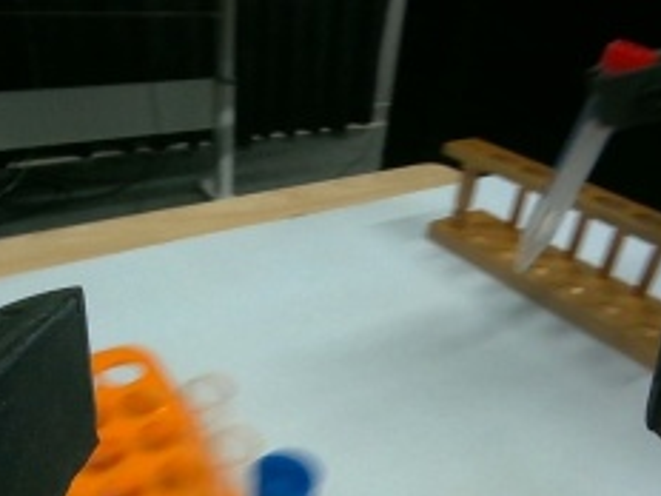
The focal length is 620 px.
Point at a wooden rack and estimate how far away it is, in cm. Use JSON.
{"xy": [608, 303], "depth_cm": 44.3}
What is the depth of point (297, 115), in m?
2.572
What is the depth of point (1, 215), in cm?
180.2
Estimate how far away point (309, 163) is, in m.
2.385
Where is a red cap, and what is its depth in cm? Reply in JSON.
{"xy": [625, 58], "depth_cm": 26.8}
